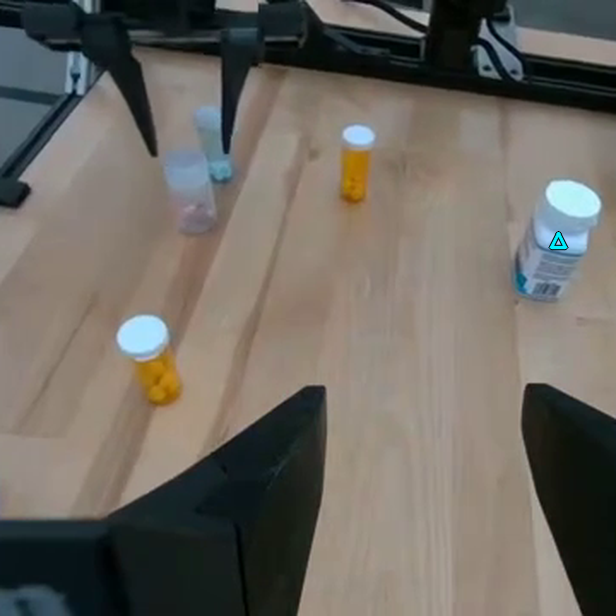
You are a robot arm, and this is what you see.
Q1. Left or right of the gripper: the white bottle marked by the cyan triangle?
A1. right

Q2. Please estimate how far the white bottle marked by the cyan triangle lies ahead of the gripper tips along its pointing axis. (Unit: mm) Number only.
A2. 283

